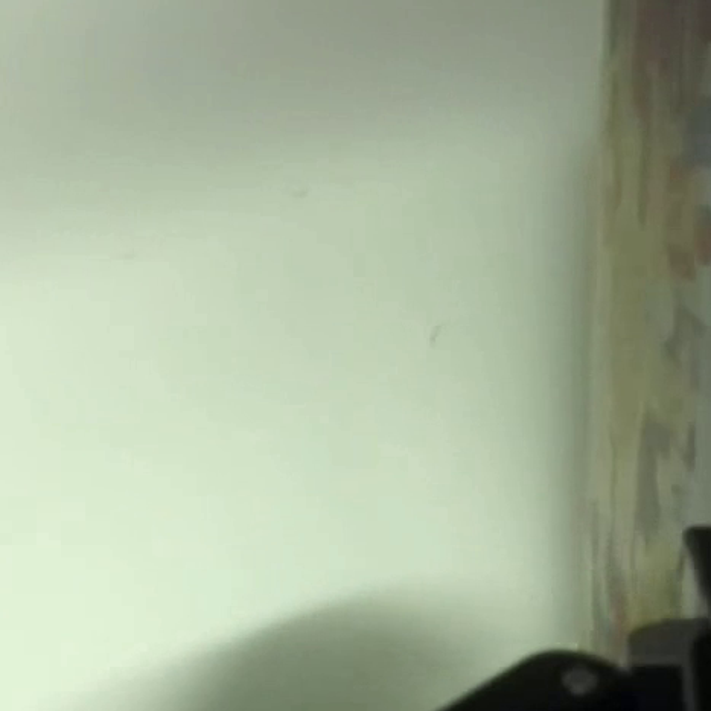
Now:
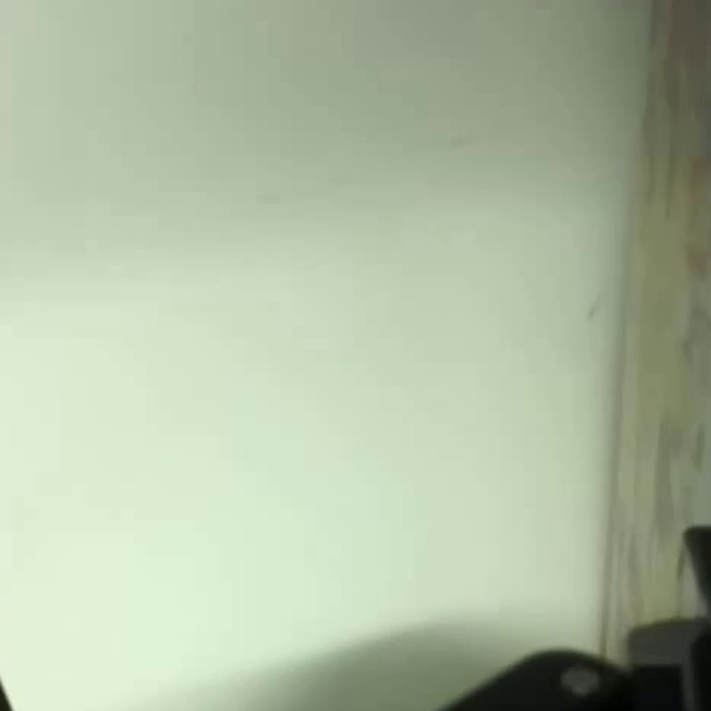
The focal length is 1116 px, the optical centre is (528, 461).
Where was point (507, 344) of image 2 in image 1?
[361, 369]
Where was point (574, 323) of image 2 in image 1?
[420, 346]
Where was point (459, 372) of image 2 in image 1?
[319, 396]
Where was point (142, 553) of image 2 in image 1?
[34, 585]
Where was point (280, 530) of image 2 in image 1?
[164, 554]
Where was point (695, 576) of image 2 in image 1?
on the gripper
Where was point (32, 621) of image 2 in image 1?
out of view
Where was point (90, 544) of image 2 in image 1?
out of view
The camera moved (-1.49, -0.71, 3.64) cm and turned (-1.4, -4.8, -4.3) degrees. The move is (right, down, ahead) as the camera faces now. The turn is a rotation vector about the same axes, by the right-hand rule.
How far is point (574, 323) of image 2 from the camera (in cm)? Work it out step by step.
Match in image 1: (420, 346)
Lens distortion: small
Without the rotation = (420, 346) rotated by (1.4, 4.8, 4.3) degrees = (523, 315)
Disparity in x = 523 - 574 = -51 px
Pixels from centre = 523 - 528 = -5 px
Depth = (focal length * move right - pixels from centre * move ahead) / disparity = (1116 * (-1.49) - (-5) * 3.64) / (-51) = (-1662.84 - (-18.2)) / (-51) = -1644.64 / (-51) = 32.2 cm
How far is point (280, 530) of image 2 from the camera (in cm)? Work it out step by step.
Match in image 1: (164, 554)
Lens distortion: small
Without the rotation = (164, 554) rotated by (1.4, 4.8, 4.3) degrees = (261, 501)
Disparity in y = 501 - 530 = -29 px
Pixels from centre = 501 - 461 = 40 px
Depth = (focal length * move down - pixels from centre * move ahead) / disparity = (1116 * (-0.71) - 40 * 3.64) / (-29) = (-792.36 - 145.6) / (-29) = -937.96 / (-29) = 32.3 cm
